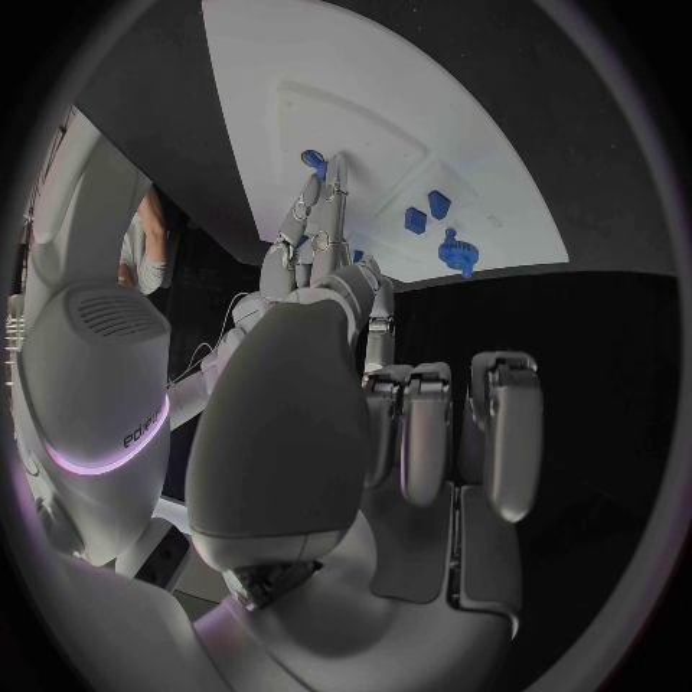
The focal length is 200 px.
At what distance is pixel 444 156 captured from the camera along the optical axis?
0.111 m

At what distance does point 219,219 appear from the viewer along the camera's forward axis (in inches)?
11.57

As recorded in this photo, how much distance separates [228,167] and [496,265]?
385 mm

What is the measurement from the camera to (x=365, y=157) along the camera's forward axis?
0.128 metres

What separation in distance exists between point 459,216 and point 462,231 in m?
0.029

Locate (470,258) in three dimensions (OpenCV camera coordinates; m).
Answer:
(0.172, -0.100, 0.229)

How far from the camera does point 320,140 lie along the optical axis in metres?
0.117

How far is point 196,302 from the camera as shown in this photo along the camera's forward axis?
4.297 ft

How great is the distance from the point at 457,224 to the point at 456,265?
7.5 centimetres

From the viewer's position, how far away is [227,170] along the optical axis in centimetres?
16.7

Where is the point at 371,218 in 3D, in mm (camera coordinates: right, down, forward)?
(30, -128, 220)

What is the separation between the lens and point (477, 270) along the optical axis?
282 millimetres

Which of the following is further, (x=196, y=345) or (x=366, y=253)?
(x=196, y=345)

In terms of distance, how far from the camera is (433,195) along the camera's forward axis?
143 millimetres

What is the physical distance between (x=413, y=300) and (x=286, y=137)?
90.2 cm

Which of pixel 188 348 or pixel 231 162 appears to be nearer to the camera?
pixel 231 162

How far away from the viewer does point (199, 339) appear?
1347mm

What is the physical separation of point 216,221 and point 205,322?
4.539ft

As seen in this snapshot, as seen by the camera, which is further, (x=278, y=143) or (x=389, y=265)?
(x=389, y=265)

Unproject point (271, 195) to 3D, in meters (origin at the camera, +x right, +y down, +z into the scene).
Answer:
(-0.093, -0.151, 0.203)

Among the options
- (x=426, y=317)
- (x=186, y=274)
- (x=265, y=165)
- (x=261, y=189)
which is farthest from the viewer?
(x=186, y=274)

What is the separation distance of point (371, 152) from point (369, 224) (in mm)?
114

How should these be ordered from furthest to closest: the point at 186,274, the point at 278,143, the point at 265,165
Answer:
1. the point at 186,274
2. the point at 265,165
3. the point at 278,143
